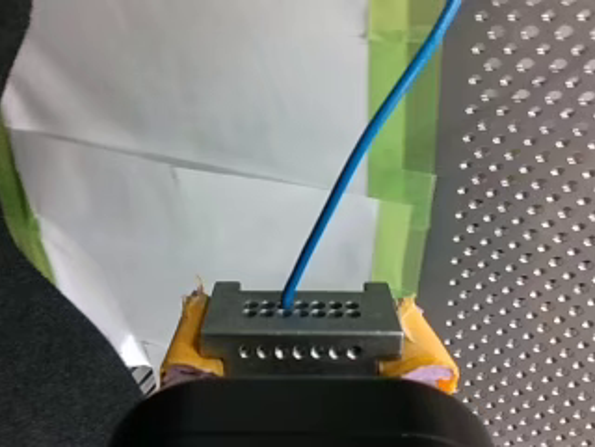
Query: How far into the scene is pixel x=289, y=133, counting from the camera in cm? Tell me briefly.
Result: Depth: 44.9 centimeters.
Query: how far between pixel x=525, y=352 and pixel x=12, y=399
Use cm. Tell me briefly.
Result: Around 48.9 centimeters, point to point.
Query: Which one is farther, camera-wise: pixel x=220, y=226 or pixel x=60, y=274? Tell me briefly.
Result: That would be pixel x=60, y=274.
Query: Find the distance between pixel x=88, y=341 and the camera. Use cm. Tell me briefly.
Result: The camera is 65.3 centimeters from pixel x=88, y=341.
Query: What is the distance between the camera and pixel x=12, y=399 in cm? Tell me briefly.
Result: Estimated at 55.9 centimeters.
Query: From where the camera stands, is pixel x=13, y=211 or pixel x=525, y=352 closer? Tell me briefly.
Result: The closer one is pixel x=525, y=352.
